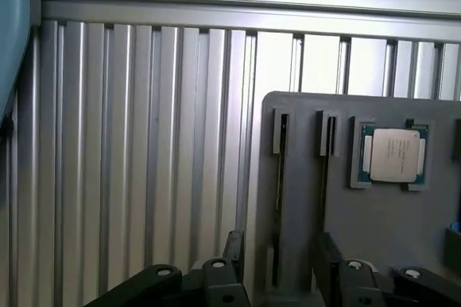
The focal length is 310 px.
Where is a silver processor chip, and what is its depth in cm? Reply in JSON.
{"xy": [396, 146], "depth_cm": 24.6}
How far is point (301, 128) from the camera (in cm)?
25.9
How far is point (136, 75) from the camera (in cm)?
26.4
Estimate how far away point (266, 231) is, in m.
0.27
